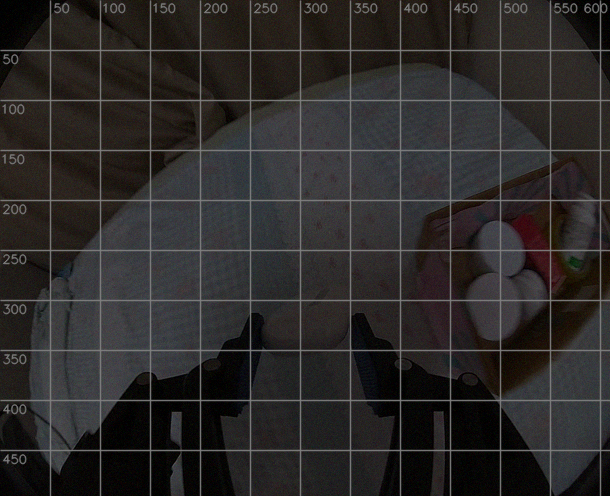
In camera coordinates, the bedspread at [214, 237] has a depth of 37.8 cm.
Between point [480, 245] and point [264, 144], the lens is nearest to point [480, 245].
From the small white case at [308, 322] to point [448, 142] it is 37.9 cm.
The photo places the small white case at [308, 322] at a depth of 10.2 cm.
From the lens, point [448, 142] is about 30.0 cm away.
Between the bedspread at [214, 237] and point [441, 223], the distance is 34.1 cm.
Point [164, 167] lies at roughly 64.8 cm from the camera.
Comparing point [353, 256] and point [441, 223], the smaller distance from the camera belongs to point [441, 223].
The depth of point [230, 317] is 31.2 cm.
